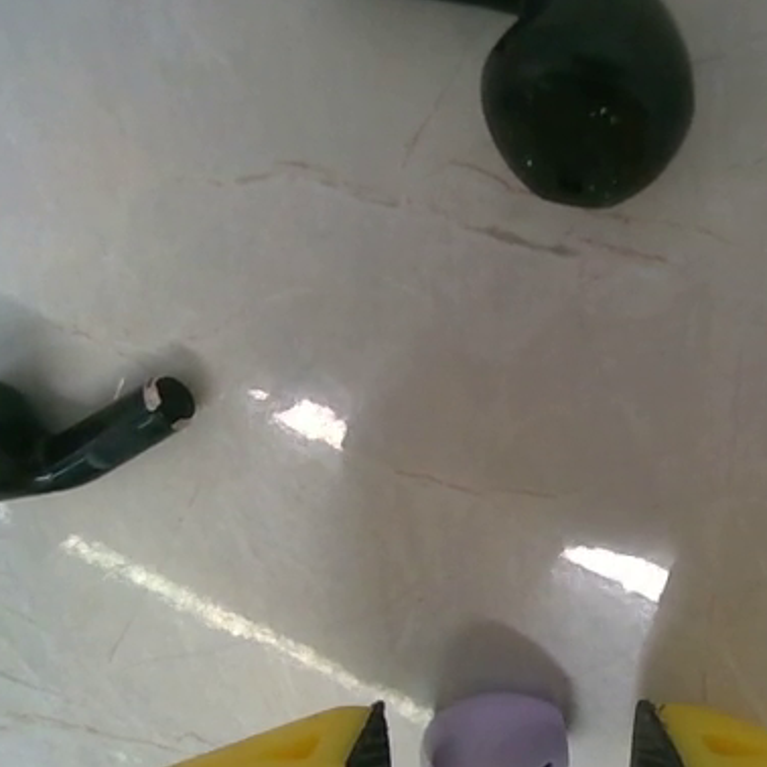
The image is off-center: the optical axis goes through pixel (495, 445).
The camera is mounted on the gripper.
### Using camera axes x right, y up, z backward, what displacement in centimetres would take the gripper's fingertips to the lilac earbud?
-0.2, 0.0, 0.3

